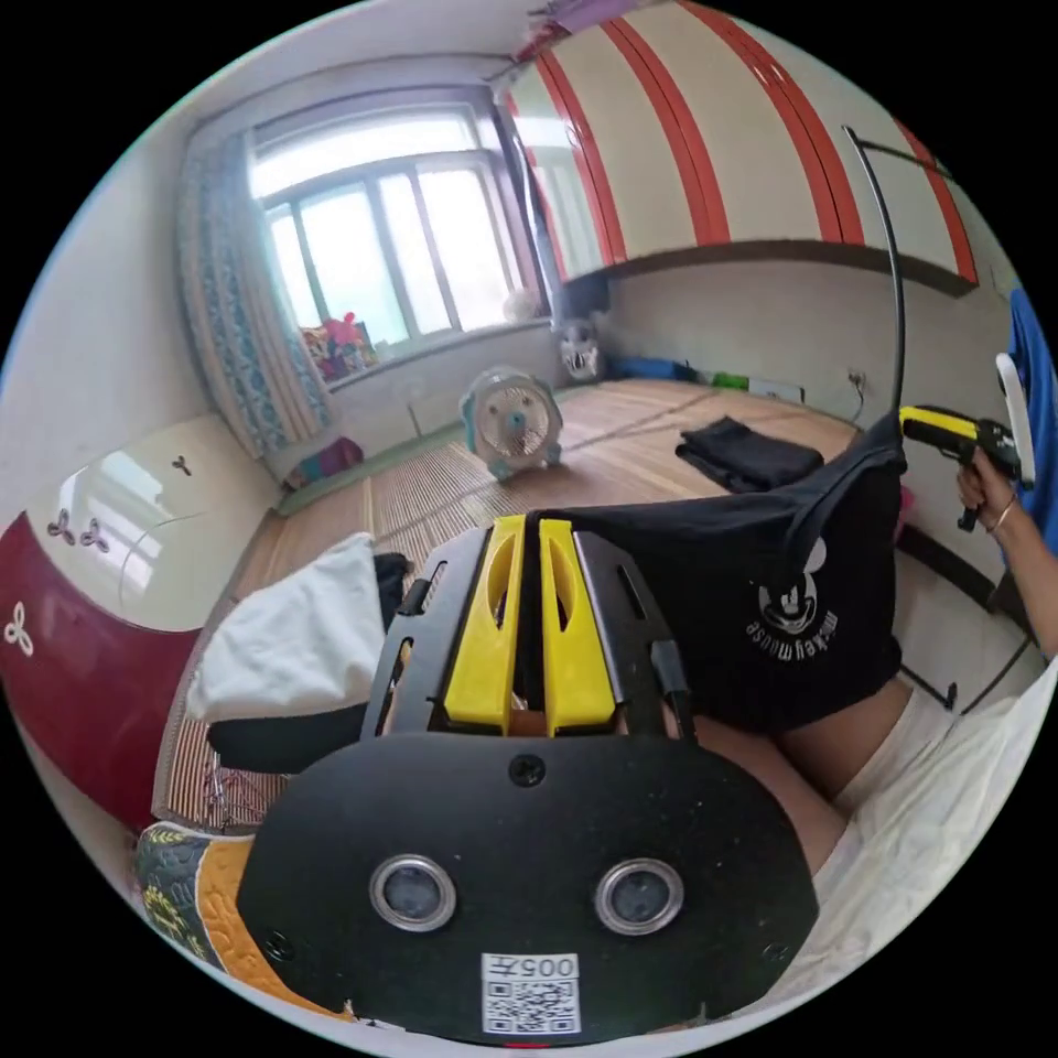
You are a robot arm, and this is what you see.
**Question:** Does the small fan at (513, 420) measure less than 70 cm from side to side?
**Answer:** Yes.

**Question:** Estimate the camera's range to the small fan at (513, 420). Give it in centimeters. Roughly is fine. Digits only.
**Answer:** 100

